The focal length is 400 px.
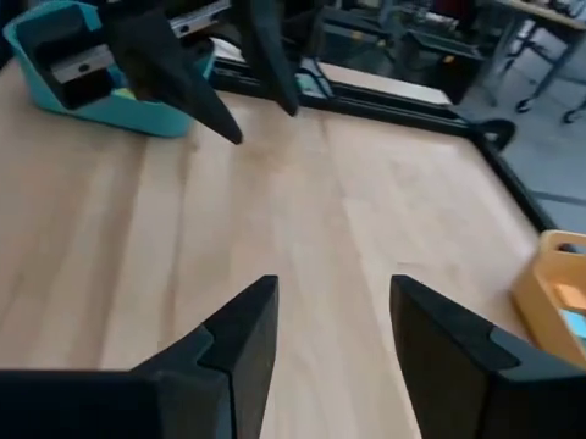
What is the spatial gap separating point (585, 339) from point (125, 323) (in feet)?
1.420

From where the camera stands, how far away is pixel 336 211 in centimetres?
47.4

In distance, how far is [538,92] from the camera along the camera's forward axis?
314.3cm

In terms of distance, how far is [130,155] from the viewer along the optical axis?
0.444 meters

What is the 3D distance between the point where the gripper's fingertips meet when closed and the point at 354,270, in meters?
0.314

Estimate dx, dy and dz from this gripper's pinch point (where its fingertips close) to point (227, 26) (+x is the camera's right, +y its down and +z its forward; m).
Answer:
(-0.052, -0.141, 0.141)

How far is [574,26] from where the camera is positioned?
2.818 metres

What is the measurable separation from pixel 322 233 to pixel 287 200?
5.9 centimetres

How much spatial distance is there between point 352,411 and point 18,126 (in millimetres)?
441

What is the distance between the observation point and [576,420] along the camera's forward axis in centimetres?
4.2

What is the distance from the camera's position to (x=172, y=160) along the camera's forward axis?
17.98 inches

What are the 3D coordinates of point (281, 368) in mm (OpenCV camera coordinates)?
(-9, 120, 319)

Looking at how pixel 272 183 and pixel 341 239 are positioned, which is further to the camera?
pixel 272 183

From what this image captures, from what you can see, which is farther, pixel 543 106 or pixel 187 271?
pixel 543 106

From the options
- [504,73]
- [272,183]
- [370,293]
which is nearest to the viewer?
[370,293]

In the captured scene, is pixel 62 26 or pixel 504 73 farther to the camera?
pixel 504 73

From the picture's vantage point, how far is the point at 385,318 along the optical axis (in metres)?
0.382

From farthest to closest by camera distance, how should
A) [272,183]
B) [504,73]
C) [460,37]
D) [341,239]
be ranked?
[504,73] → [460,37] → [272,183] → [341,239]

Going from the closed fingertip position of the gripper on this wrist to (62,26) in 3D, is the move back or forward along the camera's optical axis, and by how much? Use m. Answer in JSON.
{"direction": "forward", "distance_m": 0.087}

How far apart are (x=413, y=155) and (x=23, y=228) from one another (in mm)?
516

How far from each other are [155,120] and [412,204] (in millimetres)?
337

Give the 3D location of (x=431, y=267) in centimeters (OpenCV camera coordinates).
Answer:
(15.8, 5.5, 45.1)

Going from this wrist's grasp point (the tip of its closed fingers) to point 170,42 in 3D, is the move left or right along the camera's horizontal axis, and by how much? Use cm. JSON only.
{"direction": "left", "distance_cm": 7.6}

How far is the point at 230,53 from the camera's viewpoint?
64.6cm

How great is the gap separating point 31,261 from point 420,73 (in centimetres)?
233.3

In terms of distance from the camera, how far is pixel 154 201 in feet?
1.330

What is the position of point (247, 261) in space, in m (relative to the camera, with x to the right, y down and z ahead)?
(-0.044, 0.041, 0.385)
